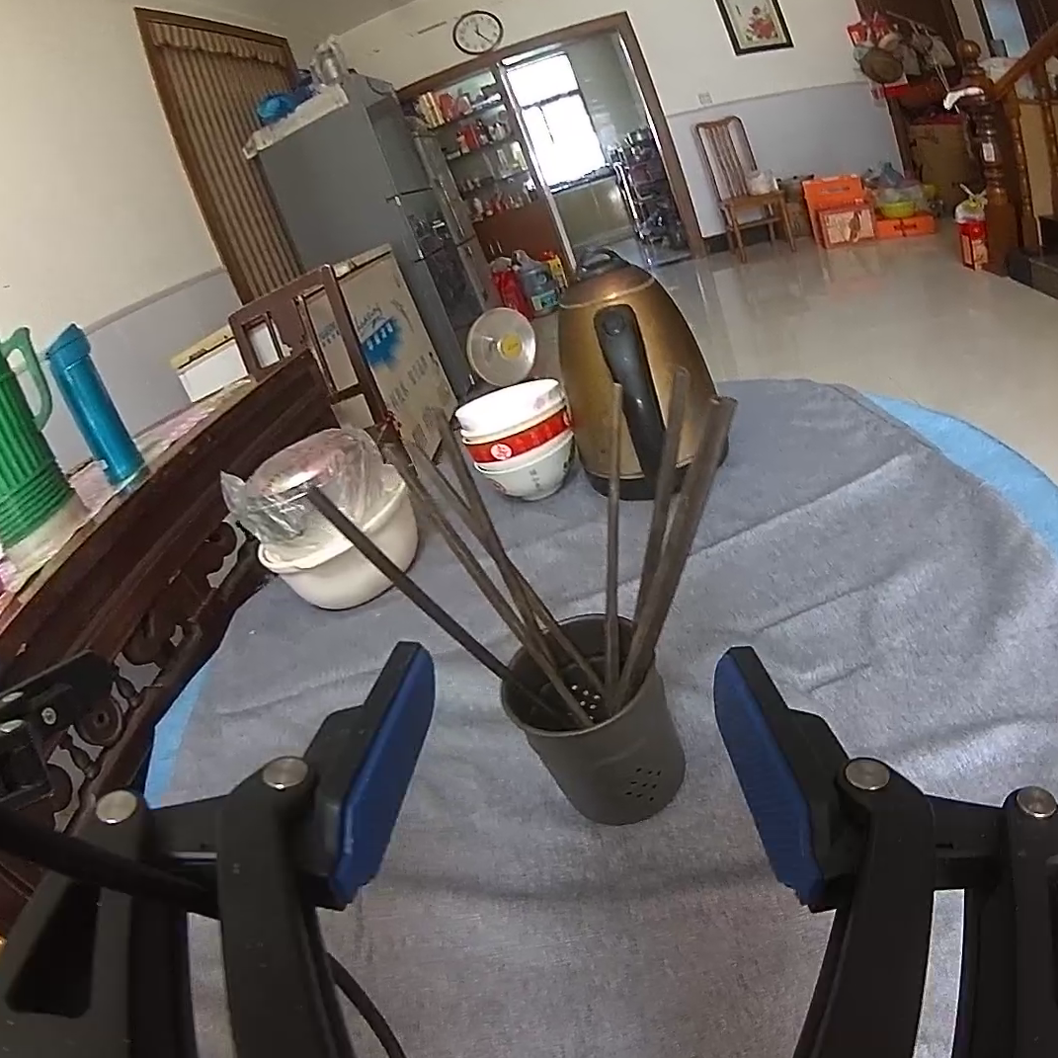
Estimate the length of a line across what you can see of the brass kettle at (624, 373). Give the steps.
Real size ~ 13.8 cm
Edges: (565, 386), (703, 356)
Size in the image = sqrt((703 - 565)**2 + (386 - 356)**2) = 141 px
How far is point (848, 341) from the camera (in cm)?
226.2
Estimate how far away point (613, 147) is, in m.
4.268
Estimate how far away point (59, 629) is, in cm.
43.6
